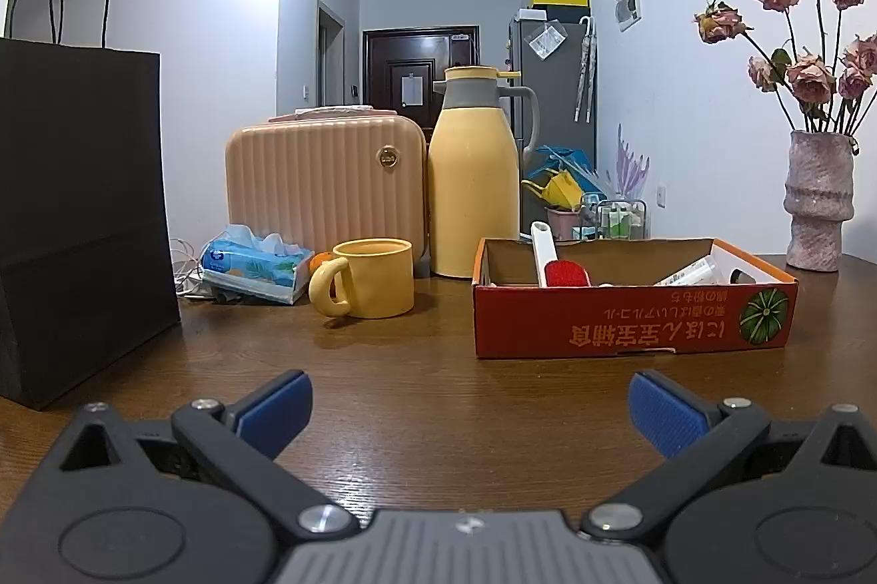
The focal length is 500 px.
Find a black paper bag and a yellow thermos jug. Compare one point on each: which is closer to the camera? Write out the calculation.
Black paper bag: pixel (54, 172), depth ≈ 32.5 cm
Yellow thermos jug: pixel (472, 172), depth ≈ 70.7 cm
Depths: 32.5 < 70.7
Closer: black paper bag
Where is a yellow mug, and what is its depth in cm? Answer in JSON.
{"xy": [372, 280], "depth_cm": 55.7}
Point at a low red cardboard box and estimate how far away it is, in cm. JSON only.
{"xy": [520, 319], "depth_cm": 44.4}
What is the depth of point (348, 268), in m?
0.555
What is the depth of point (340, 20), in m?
4.057
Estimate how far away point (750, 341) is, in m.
0.438
